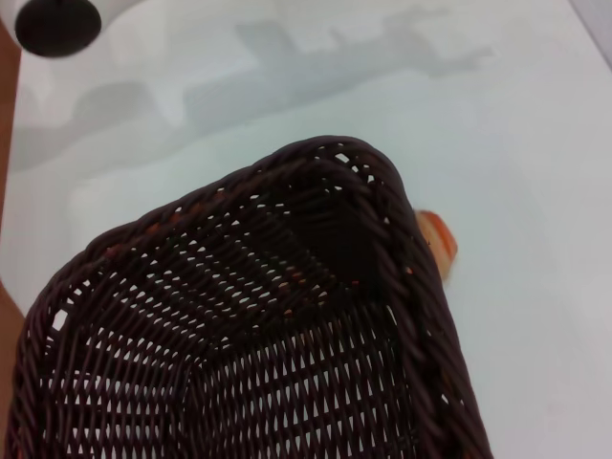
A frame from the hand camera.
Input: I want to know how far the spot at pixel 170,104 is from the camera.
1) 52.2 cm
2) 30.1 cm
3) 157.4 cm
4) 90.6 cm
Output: 1)
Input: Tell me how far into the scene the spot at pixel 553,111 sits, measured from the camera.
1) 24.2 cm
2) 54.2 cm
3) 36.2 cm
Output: 2)
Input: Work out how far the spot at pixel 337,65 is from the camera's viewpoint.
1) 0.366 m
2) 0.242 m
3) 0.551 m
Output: 3)
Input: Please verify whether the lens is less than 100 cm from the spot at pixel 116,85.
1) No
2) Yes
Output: 2)
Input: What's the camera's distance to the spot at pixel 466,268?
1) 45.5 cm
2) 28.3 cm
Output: 1)
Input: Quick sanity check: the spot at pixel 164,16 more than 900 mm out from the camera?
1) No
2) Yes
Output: 1)
